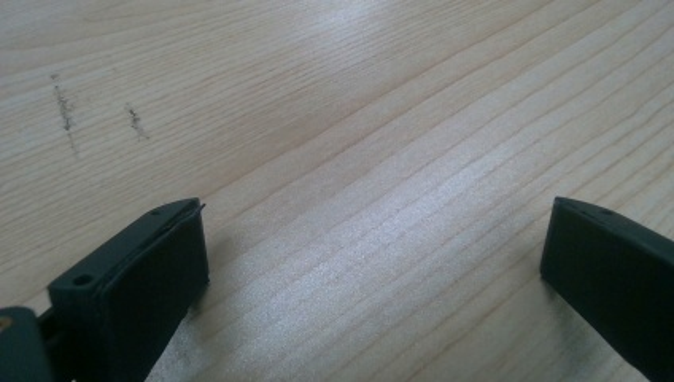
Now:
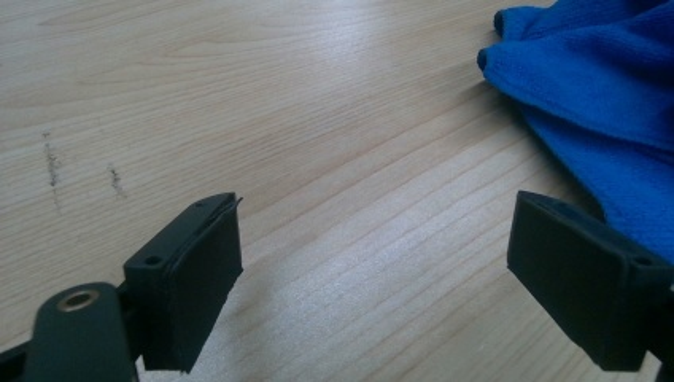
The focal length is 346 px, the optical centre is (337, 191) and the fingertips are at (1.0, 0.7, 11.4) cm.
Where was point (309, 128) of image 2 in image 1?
[344, 55]
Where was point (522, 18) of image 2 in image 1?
out of view
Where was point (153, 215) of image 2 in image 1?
[180, 156]
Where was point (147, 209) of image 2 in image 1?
[173, 149]
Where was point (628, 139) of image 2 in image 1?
out of view
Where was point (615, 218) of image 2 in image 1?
out of view
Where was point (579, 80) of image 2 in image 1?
out of view
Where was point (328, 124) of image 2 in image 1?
[367, 50]
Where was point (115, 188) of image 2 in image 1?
[135, 129]
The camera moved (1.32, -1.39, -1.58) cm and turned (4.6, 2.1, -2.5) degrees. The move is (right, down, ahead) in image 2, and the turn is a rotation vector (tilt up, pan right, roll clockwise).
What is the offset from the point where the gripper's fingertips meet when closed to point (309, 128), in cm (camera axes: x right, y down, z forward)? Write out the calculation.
Match in image 1: (344, 55)
Lens distortion: small
Corrected for the turn = (344, 55) rotated by (-4.6, -2.1, 2.5) degrees = (336, 86)
Disparity in y = 86 - 128 = -42 px
Pixels from centre = 86 - 191 = -105 px
Depth = (focal length · move down - pixels from centre · move ahead) / disparity = (346 · (-1.39) - (-105) · (-1.58)) / (-42) = (-480.94 - 165.9) / (-42) = -646.84 / (-42) = 15.4 cm
Right of the camera = (x - centre x) · depth / focal length = (309 - 337) · 15.4 / 346 = -1.2 cm
Down from the camera = (y - centre y) · depth / focal length = (128 - 191) · 15.4 / 346 = -2.8 cm
From the fingertips = (right, down, depth) - fingertips = (-1.2, -2.8, 15.4) - (1.0, 0.7, 11.4) = (-2.2, -3.5, 4.0) cm
Is that point where the fingertips would close? no
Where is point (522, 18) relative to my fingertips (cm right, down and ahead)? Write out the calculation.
Match in image 1: out of view, so can't triangulate
Depth ≈ 18.1 cm
Right of the camera = (x - centre x) · depth / focal length = (522 - 337) · 18.1 / 346 = 9.7 cm
Down from the camera = (y - centre y) · depth / focal length = (18 - 191) · 18.1 / 346 = -9.1 cm
From the fingertips = (right, down, depth) - fingertips = (9.7, -9.1, 18.1) - (1.0, 0.7, 11.4) = (8.7, -9.8, 6.7) cm
Is that point where the fingertips would close? no
